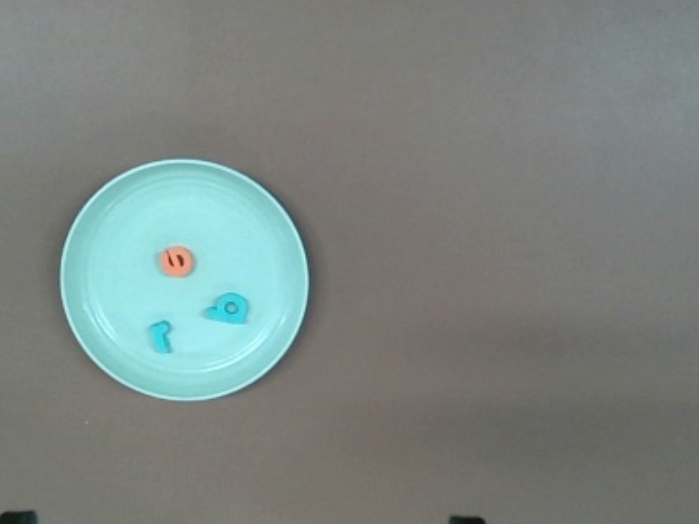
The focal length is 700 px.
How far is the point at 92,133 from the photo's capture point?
54.9cm

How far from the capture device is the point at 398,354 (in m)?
0.605

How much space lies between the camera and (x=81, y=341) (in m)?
0.549

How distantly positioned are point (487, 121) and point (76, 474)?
466 mm

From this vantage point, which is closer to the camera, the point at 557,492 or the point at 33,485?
the point at 33,485

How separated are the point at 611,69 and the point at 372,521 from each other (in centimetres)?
43.9

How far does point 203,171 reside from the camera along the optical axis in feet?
1.789

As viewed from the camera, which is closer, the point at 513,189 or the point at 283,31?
the point at 283,31

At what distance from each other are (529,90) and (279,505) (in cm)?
41.6

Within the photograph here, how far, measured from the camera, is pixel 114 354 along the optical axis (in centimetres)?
56.4

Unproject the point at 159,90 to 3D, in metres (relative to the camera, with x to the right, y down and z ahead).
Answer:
(-0.153, -0.137, 0.550)

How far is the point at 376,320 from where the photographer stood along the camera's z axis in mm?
598

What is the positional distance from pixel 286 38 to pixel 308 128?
0.237 ft

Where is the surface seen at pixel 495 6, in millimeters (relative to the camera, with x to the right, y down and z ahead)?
(115, -204, 569)

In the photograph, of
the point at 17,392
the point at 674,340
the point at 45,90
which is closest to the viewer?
the point at 45,90

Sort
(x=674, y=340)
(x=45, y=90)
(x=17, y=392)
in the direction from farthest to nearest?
(x=674, y=340) > (x=17, y=392) > (x=45, y=90)

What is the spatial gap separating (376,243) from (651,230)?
23.6cm

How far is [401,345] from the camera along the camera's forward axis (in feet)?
1.980

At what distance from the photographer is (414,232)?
0.590 m

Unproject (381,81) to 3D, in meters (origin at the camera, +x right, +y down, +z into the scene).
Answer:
(0.025, -0.145, 0.568)

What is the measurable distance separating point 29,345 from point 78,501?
5.84 inches

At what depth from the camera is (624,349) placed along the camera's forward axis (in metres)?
0.626
